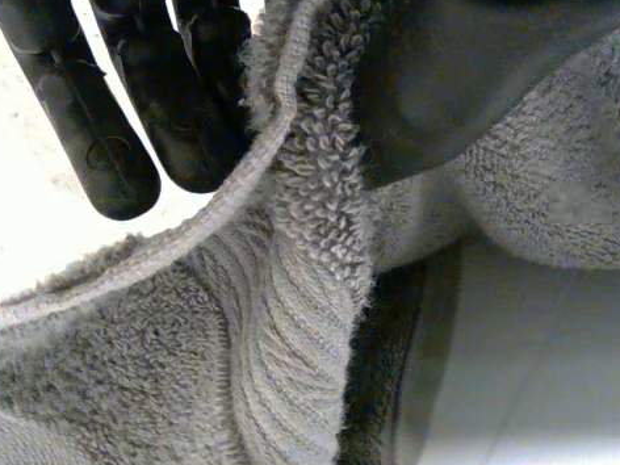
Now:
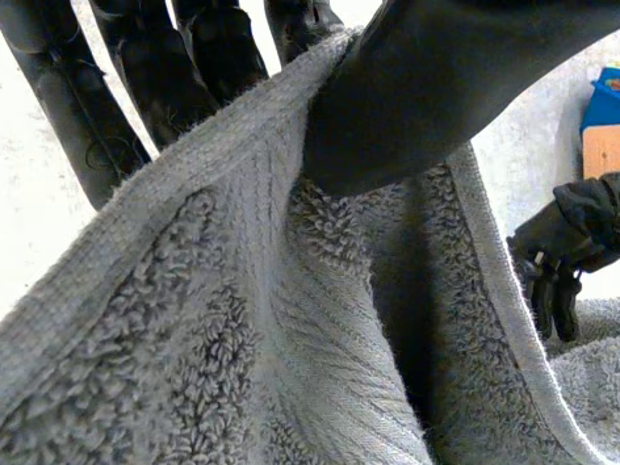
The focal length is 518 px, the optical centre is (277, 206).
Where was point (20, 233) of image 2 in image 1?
out of view
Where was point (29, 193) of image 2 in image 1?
out of view
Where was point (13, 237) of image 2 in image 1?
out of view
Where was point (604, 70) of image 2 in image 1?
out of view
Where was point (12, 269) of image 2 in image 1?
out of view
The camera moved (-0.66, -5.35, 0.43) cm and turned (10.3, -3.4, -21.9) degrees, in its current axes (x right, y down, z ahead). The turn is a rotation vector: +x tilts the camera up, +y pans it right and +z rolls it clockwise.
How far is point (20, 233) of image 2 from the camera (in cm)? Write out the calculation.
Same point in image 1: out of view, so can't triangulate
Estimated depth: about 57.2 cm
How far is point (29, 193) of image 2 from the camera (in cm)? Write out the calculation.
Same point in image 1: out of view, so can't triangulate
Estimated depth: about 57.6 cm
